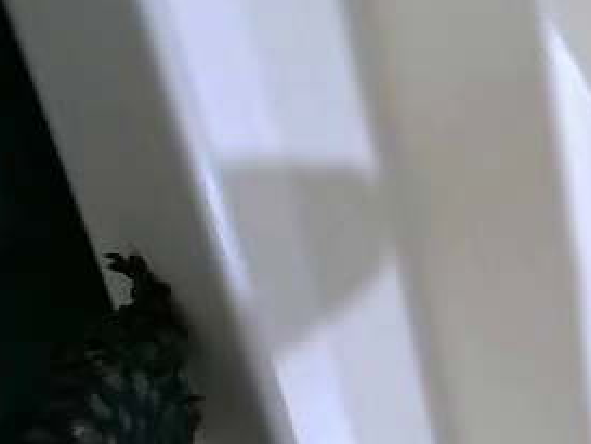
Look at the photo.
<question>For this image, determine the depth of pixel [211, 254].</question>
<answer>~9.2 cm</answer>
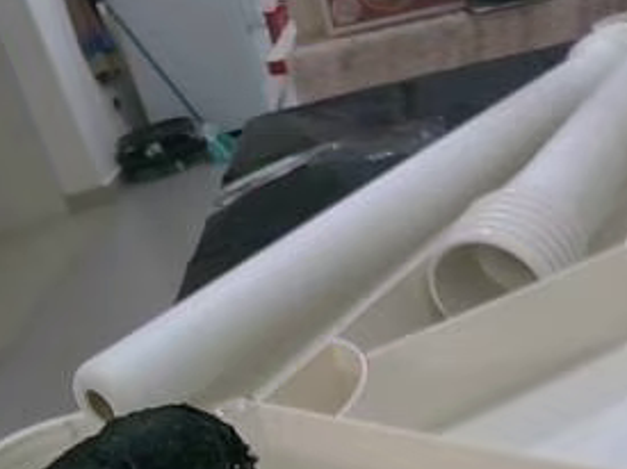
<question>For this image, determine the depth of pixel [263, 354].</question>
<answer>~28.2 cm</answer>
